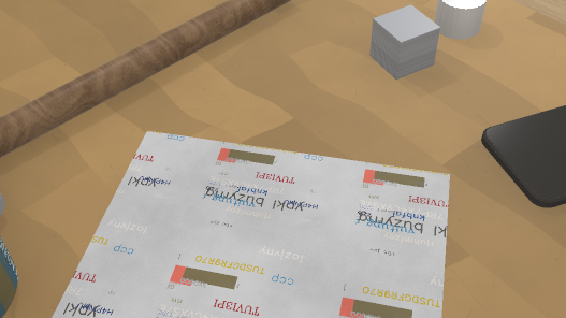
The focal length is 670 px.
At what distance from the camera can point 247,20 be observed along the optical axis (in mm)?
551

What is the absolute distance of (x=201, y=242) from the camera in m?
0.41

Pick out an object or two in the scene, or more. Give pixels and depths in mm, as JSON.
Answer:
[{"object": "hammer", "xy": [93, 87], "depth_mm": 479}, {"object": "block", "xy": [404, 41], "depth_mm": 486}]

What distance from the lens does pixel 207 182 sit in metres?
0.44

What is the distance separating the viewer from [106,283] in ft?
1.28
